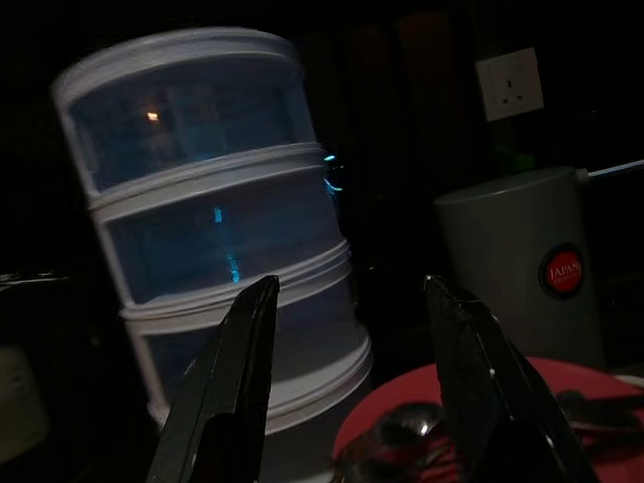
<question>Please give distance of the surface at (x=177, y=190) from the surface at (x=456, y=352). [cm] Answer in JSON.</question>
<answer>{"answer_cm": 25.7}</answer>
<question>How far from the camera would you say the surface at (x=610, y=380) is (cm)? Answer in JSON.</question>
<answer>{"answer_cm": 29.5}</answer>
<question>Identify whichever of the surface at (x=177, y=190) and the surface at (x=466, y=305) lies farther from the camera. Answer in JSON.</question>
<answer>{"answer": "surface at (x=177, y=190)"}</answer>
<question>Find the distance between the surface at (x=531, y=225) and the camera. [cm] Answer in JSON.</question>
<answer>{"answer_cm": 34.2}</answer>
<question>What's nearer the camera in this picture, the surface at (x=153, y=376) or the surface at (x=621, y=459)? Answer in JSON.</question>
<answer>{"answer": "surface at (x=621, y=459)"}</answer>
